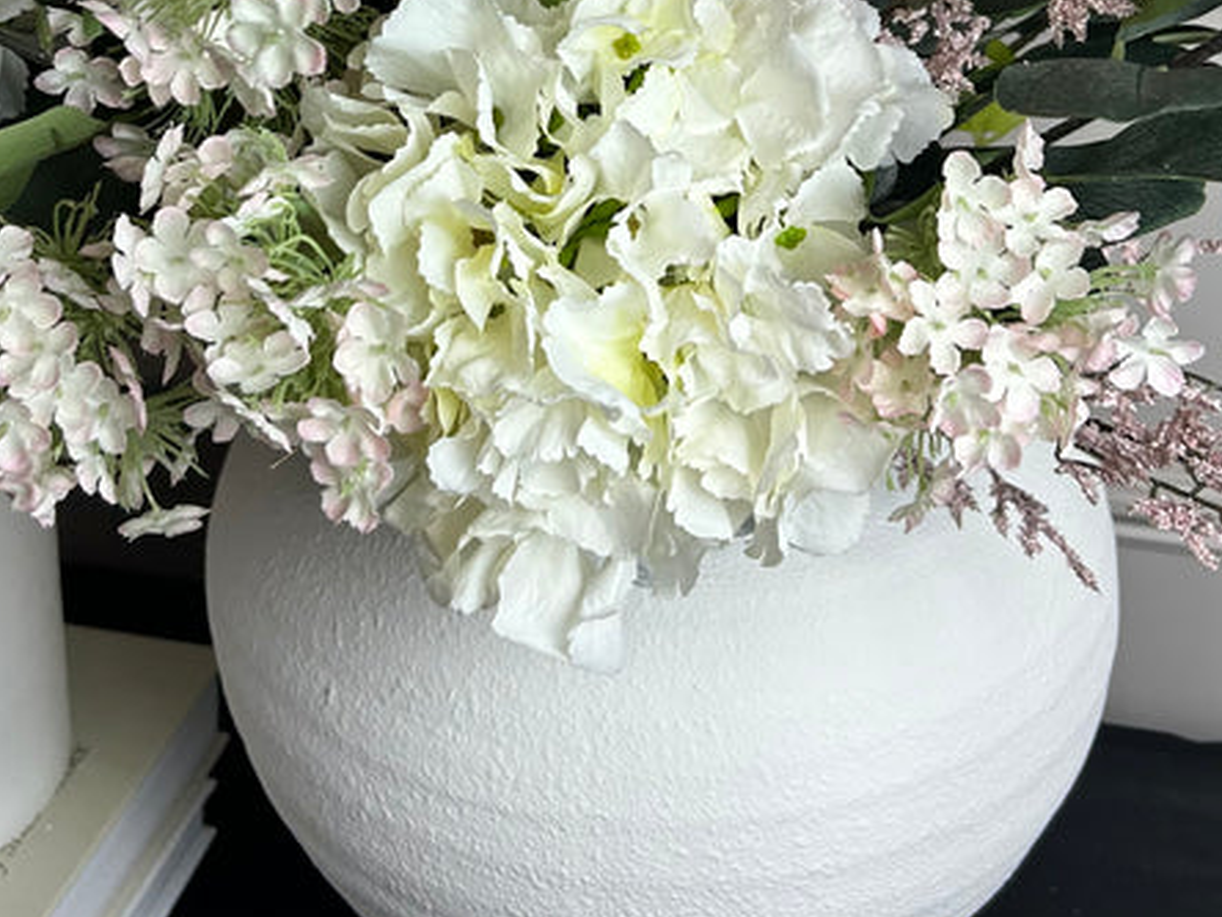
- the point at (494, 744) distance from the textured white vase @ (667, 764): 1.9 inches.
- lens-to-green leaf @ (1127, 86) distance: 32.1 inches.
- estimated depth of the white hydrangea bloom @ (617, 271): 31.6 inches.
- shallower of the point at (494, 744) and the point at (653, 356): The point at (653, 356).
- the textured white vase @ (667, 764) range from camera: 35.7 inches.
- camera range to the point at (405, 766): 36.6 inches.
